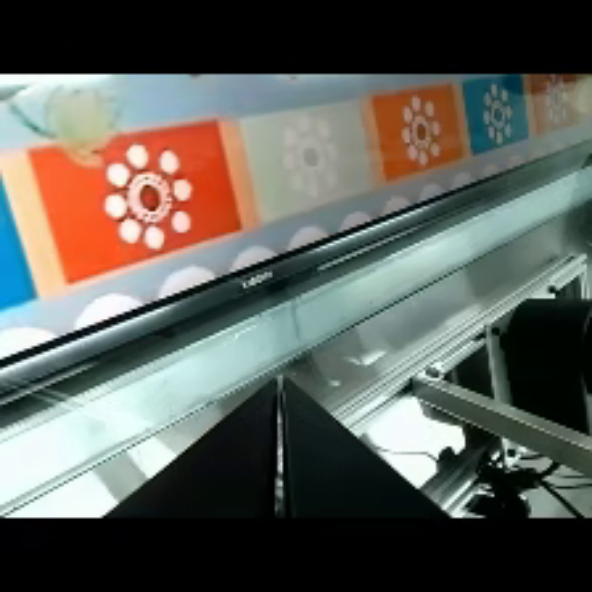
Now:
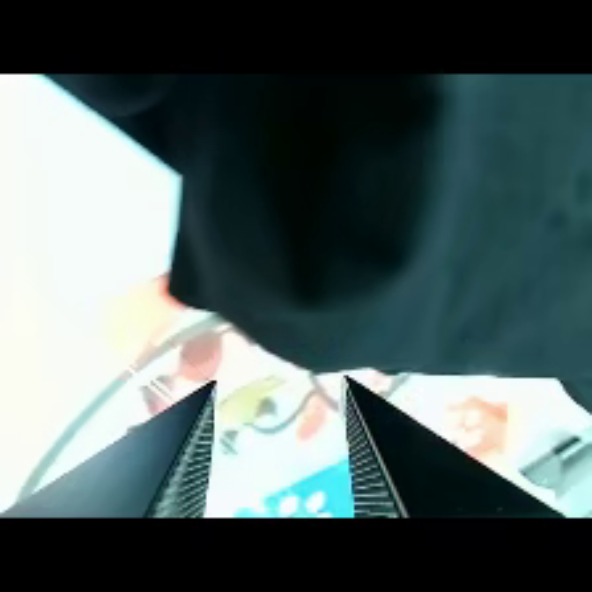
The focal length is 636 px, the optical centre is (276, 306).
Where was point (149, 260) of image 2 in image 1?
out of view
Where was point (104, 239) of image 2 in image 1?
out of view
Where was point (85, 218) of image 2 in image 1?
out of view
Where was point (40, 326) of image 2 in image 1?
out of view
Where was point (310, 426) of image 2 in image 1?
out of view
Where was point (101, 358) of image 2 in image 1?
out of view
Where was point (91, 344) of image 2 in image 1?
out of view
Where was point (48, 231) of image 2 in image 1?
out of view
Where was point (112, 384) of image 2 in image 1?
out of view
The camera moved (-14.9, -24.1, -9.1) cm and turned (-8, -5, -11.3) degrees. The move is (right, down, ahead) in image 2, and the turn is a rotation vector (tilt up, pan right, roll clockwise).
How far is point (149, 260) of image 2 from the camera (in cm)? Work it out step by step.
In image 1: out of view, so can't triangulate
Depth ≈ 29.7 cm
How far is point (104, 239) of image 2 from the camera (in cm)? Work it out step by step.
In image 1: out of view, so can't triangulate
Depth ≈ 28.2 cm
